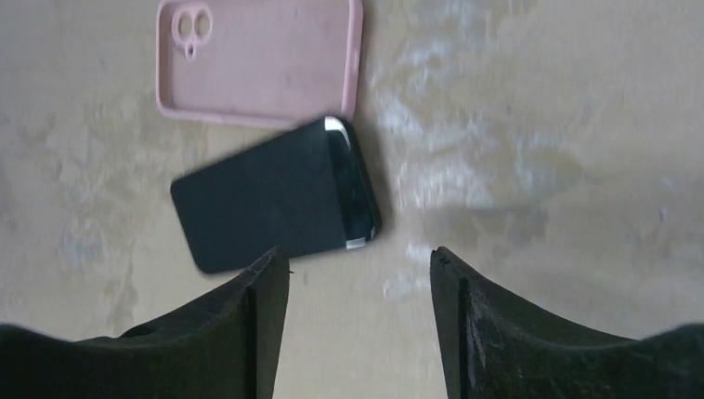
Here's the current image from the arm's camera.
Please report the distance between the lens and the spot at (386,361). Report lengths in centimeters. Its depth is about 22.3 centimeters.
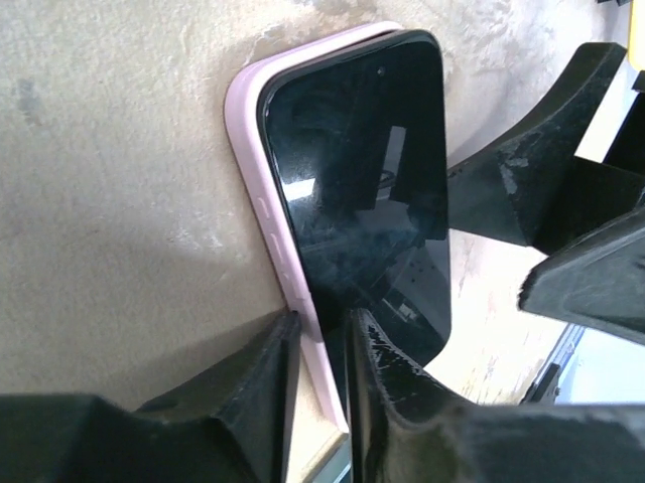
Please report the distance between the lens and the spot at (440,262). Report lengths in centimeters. Its depth is about 17.9 centimeters.
